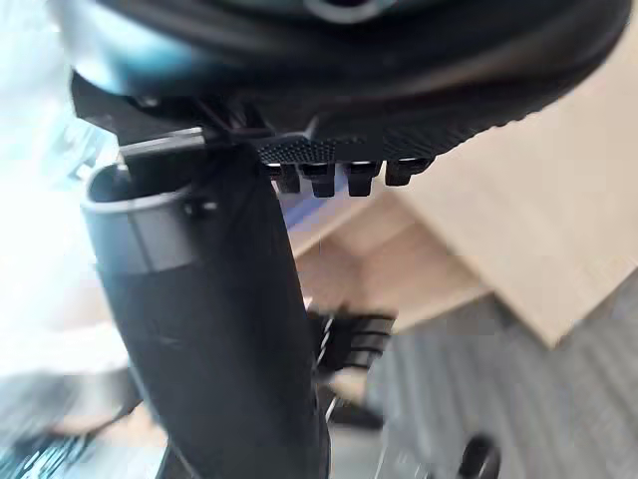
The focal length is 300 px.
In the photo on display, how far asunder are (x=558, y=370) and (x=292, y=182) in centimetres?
72.9

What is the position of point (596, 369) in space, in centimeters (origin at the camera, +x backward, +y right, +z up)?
(-55.5, 50.6, -23.4)

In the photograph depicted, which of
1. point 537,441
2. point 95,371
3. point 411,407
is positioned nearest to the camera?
point 95,371

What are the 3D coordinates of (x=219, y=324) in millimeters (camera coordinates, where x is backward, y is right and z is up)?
(-57, -20, -15)

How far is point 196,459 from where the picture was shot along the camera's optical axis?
0.065 meters

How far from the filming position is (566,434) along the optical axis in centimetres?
53.5

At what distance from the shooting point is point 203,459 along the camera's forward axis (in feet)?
0.214

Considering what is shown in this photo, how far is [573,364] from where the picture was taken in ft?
1.915

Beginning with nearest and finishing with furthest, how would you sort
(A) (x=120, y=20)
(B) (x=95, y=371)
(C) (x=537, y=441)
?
(A) (x=120, y=20) < (B) (x=95, y=371) < (C) (x=537, y=441)

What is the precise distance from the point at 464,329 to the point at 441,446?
27.0 cm

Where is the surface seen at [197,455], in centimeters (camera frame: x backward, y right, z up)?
(-6.4, -2.7, -4.5)

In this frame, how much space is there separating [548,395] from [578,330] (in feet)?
0.472

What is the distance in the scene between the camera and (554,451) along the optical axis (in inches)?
21.01

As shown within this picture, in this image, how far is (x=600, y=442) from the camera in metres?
0.496

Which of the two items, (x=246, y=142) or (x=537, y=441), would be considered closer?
(x=246, y=142)

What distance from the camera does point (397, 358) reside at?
860 millimetres

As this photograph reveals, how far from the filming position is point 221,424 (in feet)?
0.207

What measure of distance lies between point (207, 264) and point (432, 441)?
0.815 meters

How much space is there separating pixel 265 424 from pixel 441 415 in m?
0.782

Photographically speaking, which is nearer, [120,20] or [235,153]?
[120,20]

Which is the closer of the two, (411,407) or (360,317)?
(360,317)

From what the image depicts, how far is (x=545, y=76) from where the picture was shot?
1.70 inches

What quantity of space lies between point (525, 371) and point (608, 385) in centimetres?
13.5
